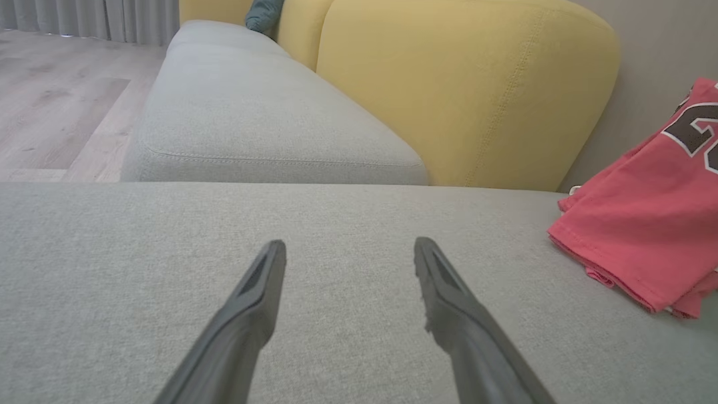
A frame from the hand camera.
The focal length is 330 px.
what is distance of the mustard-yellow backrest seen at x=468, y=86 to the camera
about 26.2 in
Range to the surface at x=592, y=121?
about 27.6 in
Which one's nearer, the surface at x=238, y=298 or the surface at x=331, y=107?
the surface at x=238, y=298
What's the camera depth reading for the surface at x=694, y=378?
about 9.5 in
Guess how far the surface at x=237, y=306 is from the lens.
about 2.9 in
